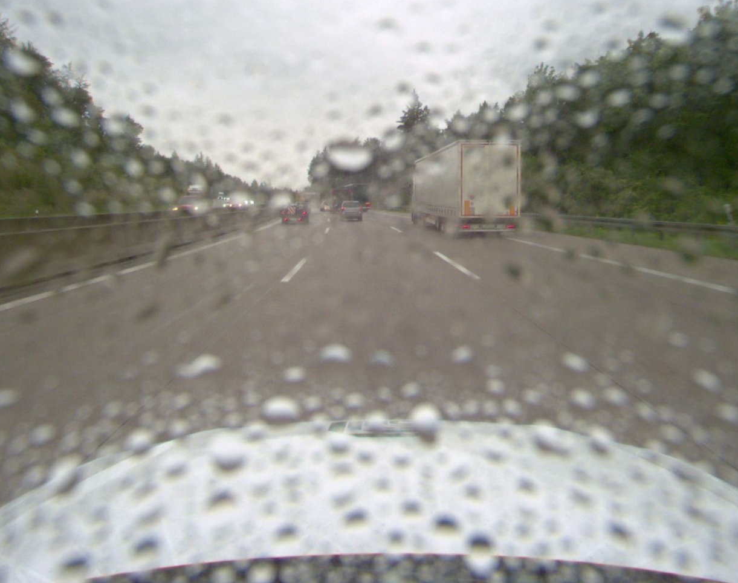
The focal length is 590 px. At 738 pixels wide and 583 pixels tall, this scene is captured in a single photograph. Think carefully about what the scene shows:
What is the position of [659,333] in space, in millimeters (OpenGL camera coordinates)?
(3245, -434, -6698)

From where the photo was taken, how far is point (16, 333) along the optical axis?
7.27m

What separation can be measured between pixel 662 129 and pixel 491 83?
1109 inches

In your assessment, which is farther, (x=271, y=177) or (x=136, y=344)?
(x=271, y=177)

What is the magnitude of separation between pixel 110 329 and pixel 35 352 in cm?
110

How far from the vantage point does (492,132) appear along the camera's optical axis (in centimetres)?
2226

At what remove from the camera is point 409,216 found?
905 inches

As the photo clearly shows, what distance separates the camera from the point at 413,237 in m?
25.0

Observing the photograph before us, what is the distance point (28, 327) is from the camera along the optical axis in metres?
7.76

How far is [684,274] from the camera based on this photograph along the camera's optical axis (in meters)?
11.7

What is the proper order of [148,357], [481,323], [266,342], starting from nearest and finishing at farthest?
[148,357], [266,342], [481,323]

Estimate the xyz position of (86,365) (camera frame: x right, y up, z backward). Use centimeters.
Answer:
(-274, -68, -586)

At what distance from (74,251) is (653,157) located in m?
42.5

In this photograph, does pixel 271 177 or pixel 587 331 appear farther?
pixel 271 177

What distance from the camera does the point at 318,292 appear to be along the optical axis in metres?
10.2

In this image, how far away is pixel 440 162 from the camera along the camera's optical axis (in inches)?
888

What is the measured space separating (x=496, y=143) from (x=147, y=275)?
14566 millimetres

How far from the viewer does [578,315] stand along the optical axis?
778 centimetres

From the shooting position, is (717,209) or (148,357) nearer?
(148,357)

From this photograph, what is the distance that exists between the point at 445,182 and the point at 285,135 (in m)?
18.3

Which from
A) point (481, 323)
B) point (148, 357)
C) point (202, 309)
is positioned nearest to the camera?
point (148, 357)

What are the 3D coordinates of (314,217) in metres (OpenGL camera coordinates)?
(-3.63, 5.03, -38.89)

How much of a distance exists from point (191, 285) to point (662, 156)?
42.6 metres
